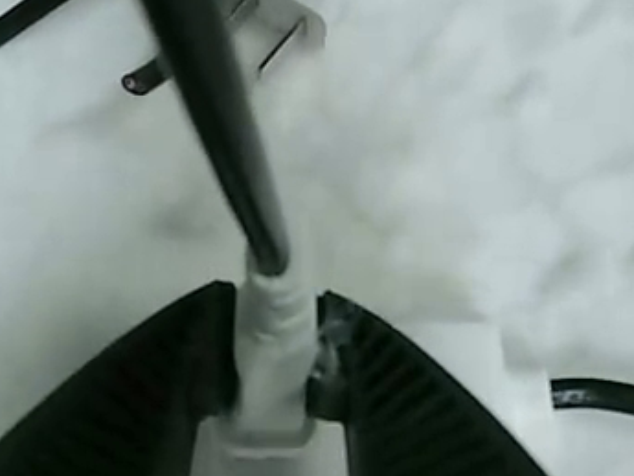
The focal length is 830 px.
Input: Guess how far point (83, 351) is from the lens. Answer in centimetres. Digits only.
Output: 17.0
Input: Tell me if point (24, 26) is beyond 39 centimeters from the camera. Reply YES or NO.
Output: NO
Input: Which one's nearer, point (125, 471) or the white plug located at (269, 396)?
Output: point (125, 471)
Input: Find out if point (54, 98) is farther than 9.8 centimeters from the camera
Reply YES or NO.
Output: YES
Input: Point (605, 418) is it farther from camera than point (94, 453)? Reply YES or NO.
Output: YES
